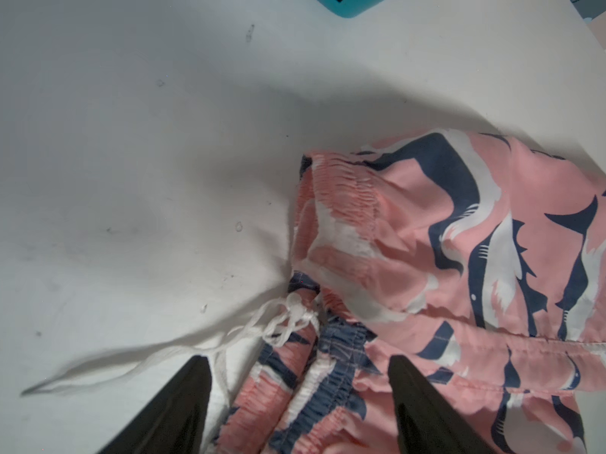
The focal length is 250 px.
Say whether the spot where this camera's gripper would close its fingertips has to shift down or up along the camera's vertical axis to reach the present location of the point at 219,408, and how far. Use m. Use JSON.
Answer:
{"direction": "down", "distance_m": 0.052}

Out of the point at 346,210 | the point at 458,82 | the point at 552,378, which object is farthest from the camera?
the point at 458,82

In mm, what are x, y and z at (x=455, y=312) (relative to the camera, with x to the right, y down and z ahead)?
(87, 46, 147)

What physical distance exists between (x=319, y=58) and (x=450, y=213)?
12.3 cm

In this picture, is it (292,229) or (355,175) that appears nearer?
(355,175)

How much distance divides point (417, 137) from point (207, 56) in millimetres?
123

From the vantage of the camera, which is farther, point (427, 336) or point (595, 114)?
point (595, 114)

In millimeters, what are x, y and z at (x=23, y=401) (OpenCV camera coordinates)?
(-128, 75, 118)

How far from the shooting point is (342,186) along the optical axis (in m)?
0.112

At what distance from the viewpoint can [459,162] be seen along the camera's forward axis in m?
0.135

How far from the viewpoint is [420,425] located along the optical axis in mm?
77

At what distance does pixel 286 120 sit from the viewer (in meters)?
0.159

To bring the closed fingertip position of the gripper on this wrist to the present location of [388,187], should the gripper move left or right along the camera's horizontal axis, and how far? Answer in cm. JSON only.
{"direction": "right", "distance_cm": 4.0}

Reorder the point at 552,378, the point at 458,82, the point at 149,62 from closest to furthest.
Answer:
the point at 149,62 → the point at 552,378 → the point at 458,82

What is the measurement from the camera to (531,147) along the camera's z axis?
26.0cm

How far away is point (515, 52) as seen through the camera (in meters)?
0.246

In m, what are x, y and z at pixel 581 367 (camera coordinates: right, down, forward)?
(0.223, 0.105, 0.206)

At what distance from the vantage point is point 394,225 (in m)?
0.119

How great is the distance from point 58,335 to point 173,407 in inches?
3.86

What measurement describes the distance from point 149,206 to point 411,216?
0.435 ft

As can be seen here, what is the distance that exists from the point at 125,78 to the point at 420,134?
0.511 ft

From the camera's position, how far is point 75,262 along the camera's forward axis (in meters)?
0.123

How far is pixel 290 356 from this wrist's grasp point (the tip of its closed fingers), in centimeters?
6.0

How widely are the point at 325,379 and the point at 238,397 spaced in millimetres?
53

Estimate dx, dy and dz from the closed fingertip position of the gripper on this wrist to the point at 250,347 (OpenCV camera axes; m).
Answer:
(-0.032, 0.020, 0.062)

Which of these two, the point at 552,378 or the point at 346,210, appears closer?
the point at 346,210

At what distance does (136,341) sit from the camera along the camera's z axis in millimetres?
134
